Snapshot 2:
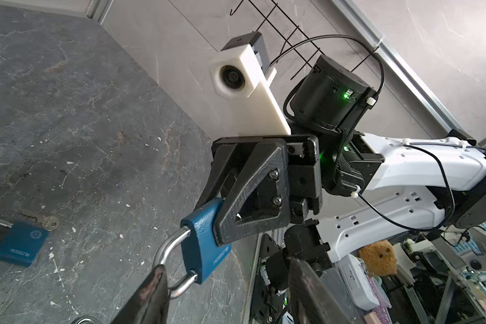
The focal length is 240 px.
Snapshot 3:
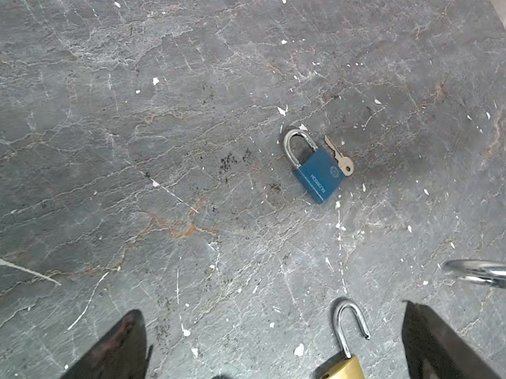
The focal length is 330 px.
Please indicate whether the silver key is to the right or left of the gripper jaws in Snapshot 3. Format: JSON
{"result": "right"}
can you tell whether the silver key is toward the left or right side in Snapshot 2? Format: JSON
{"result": "left"}
